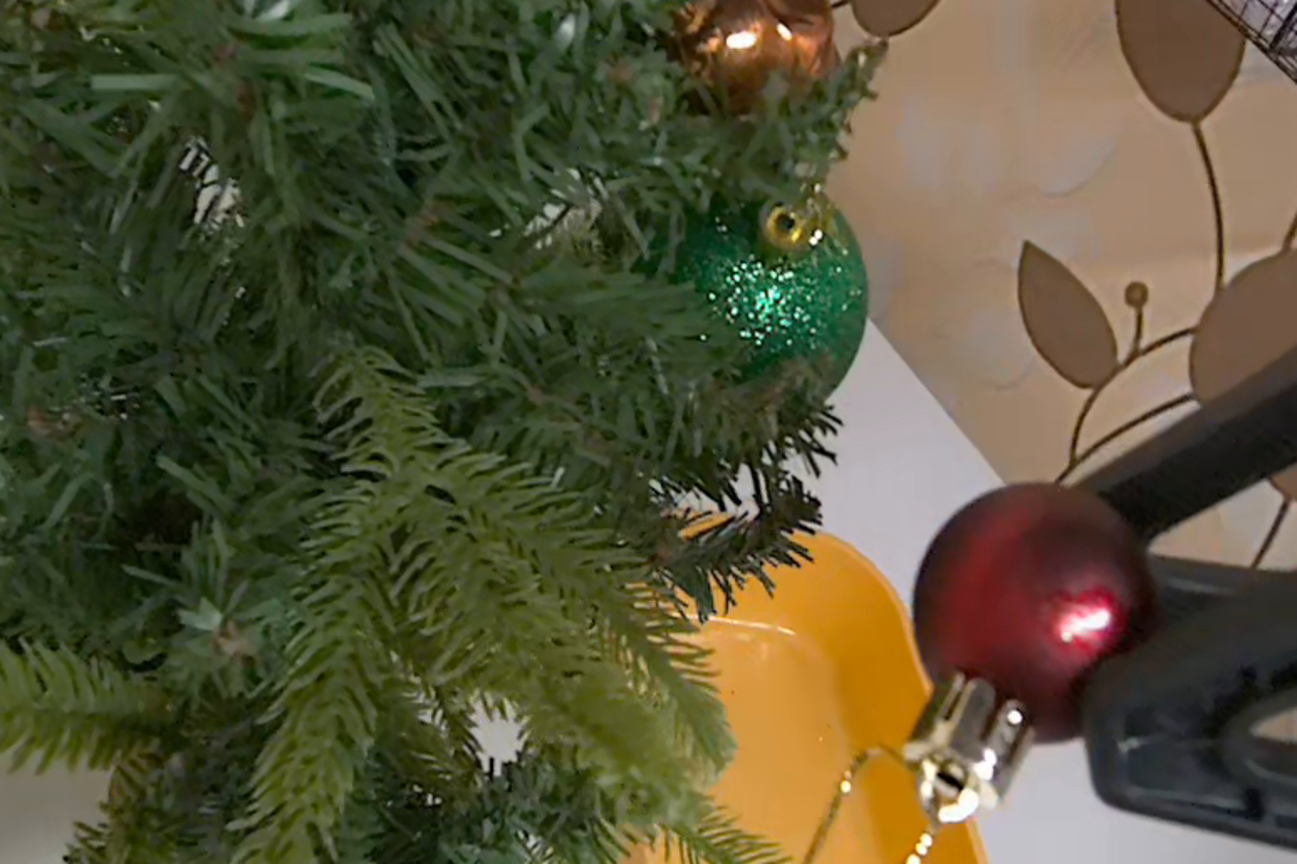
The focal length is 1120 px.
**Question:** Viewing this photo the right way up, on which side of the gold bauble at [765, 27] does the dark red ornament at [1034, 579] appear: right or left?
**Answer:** Right.

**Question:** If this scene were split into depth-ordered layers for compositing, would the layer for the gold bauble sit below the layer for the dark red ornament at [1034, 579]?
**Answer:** Yes.

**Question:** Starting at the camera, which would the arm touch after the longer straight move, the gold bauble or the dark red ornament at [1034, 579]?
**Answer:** The gold bauble.

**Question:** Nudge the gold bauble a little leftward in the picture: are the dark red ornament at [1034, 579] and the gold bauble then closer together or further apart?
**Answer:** Further apart.

